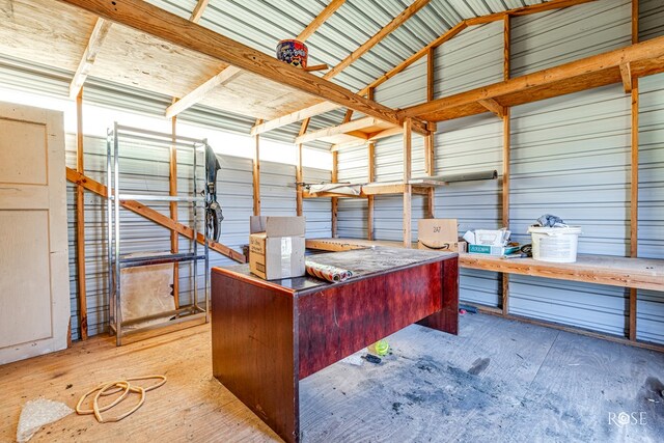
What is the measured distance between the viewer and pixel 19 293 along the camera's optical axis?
97.1 inches

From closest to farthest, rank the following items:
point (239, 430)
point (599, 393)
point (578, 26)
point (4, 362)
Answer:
point (239, 430) < point (599, 393) < point (4, 362) < point (578, 26)

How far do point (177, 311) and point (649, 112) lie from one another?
486cm

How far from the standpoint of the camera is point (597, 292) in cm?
297

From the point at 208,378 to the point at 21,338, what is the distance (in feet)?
5.31

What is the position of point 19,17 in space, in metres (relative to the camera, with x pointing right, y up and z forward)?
(-1.88, 1.23, 1.89)

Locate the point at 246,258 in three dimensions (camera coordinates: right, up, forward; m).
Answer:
(-1.10, -0.48, 4.04)

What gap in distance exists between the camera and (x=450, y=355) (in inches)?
101

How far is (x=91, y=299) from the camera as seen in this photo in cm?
305

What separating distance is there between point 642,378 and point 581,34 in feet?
9.76

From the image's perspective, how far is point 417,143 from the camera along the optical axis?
4211 mm

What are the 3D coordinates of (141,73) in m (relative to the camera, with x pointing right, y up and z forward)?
(-1.56, 1.22, 2.58)

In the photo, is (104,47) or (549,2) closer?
(104,47)

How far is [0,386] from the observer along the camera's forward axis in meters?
2.11

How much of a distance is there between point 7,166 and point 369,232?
152 inches

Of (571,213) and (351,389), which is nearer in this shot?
(351,389)

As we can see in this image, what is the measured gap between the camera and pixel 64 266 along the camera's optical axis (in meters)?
2.67

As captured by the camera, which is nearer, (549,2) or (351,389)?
(351,389)

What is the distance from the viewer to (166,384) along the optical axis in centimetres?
213

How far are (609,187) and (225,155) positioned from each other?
13.3 feet

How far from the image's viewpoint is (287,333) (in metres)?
1.50

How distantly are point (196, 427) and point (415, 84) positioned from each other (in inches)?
165

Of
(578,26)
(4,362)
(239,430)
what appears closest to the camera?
(239,430)
